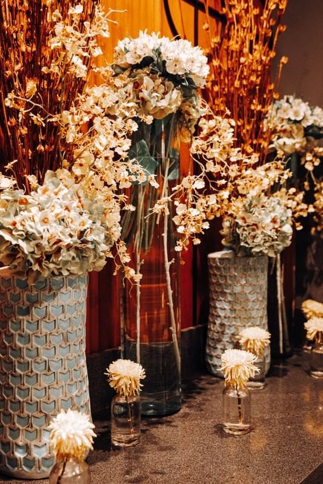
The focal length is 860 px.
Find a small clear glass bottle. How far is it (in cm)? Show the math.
Pixel: (125, 420)
Edges: (124, 446), (126, 397)
Size in pixels = √((126 − 124)² + (446 − 397)²) = 49 px
Real size ≈ 9.4 cm
Distance from the camera = focal length × real size / size in pixels = 860 × 9.4 / 49 = 165.0 cm
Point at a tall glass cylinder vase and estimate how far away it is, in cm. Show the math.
Pixel: (154, 272)
Edges: (154, 120), (157, 412)
Size in pixels = √((157 − 154)² + (412 − 120)²) = 292 px
Real size ≈ 59.0 cm
Distance from the camera = focal length × real size / size in pixels = 860 × 59.0 / 292 = 173.8 cm
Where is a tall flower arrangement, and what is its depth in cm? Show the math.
Pixel: (153, 145)
Edges: (139, 358), (160, 39)
Size in pixels = √((160 − 139)² + (358 − 39)²) = 320 px
Real size ≈ 63.0 cm
Distance from the camera = focal length × real size / size in pixels = 860 × 63.0 / 320 = 169.3 cm
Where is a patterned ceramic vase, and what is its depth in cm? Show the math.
Pixel: (234, 302)
Edges: (221, 376), (244, 256)
Size in pixels = √((244 − 221)² + (376 − 256)²) = 122 px
Real size ≈ 28.3 cm
Distance from the camera = focal length × real size / size in pixels = 860 × 28.3 / 122 = 199.5 cm
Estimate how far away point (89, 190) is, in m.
1.522
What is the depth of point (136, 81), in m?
1.691
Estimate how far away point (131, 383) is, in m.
1.597
